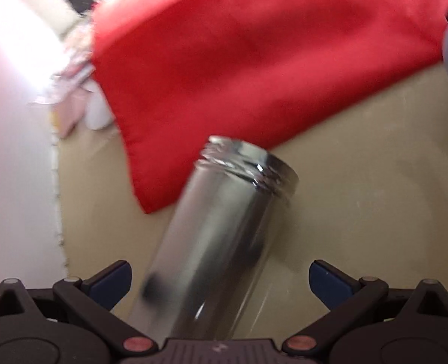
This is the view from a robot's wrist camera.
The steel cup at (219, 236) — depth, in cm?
13.5 cm.
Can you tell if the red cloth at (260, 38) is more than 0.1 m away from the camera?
Yes.
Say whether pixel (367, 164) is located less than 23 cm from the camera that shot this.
Yes.
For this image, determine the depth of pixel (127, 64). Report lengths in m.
0.250 m.
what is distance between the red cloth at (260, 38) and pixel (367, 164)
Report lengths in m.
0.144 m.
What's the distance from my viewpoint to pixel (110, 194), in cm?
24.3 cm.
